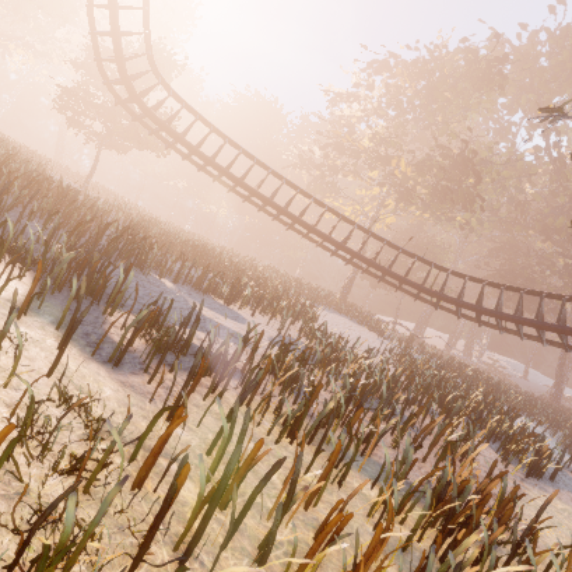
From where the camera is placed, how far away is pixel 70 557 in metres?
3.10

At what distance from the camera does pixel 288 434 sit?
26.0 feet

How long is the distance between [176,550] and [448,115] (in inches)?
1752

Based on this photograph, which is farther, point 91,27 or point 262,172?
point 262,172

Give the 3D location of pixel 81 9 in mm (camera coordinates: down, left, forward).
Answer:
(-23882, 17585, 35500)

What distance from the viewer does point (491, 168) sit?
37.2 m

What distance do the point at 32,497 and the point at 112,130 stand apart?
28694 millimetres

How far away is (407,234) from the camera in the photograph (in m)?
57.5

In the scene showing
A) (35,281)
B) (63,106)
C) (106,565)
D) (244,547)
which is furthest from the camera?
(63,106)

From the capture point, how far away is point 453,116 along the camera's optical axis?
42117mm

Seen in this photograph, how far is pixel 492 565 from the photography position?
6.21 meters

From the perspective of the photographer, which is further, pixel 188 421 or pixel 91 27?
pixel 91 27

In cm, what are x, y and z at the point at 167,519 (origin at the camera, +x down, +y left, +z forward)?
(234, 122, 447)

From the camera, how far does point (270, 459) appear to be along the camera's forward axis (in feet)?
22.7

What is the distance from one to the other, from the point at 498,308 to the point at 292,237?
152 feet

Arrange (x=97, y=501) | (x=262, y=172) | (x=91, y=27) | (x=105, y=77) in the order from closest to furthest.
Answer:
1. (x=97, y=501)
2. (x=91, y=27)
3. (x=105, y=77)
4. (x=262, y=172)

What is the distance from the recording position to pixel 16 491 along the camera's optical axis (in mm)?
3689

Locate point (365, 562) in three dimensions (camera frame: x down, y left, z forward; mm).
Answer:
(2778, -760, 4787)

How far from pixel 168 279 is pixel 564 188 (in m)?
44.7

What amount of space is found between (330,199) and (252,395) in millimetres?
39554

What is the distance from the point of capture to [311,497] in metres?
6.09

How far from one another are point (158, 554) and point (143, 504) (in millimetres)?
582

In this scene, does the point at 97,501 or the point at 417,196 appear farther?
the point at 417,196
